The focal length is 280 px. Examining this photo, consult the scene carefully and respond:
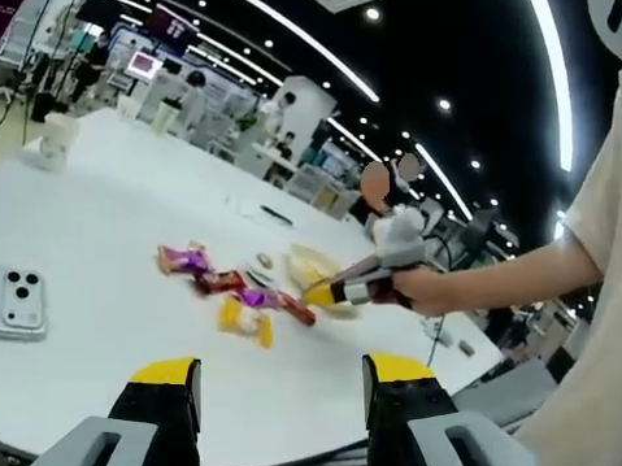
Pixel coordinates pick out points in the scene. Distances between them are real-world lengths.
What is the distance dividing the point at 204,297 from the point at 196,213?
253 mm

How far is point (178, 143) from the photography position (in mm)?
957

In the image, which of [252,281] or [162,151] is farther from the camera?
[162,151]

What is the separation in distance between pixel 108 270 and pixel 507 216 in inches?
250.25

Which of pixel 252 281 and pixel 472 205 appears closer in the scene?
pixel 252 281

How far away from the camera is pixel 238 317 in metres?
0.31

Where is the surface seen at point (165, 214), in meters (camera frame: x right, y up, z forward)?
(-0.253, 0.032, 0.435)

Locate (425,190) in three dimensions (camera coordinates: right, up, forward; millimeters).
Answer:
(2283, 829, 5104)

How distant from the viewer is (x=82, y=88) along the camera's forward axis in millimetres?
2423

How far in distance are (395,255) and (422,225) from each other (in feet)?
0.18

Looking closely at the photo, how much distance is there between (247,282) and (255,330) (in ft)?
0.38

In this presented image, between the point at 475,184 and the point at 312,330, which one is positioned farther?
the point at 475,184

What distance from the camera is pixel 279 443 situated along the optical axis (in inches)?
7.91

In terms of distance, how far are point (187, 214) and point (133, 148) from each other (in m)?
0.32

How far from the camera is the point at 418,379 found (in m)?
0.08

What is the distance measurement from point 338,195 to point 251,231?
3.62 metres

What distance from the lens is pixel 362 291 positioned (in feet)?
1.20

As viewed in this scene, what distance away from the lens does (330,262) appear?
2.255 feet

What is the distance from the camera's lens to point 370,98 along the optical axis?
4.17 meters

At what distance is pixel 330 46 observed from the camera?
3521 millimetres

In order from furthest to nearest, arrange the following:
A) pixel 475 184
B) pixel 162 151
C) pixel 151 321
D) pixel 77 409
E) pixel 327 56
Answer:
1. pixel 475 184
2. pixel 327 56
3. pixel 162 151
4. pixel 151 321
5. pixel 77 409

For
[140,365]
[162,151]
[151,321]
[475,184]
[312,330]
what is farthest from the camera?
[475,184]

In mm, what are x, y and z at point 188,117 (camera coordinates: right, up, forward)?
(-909, 887, 1820)
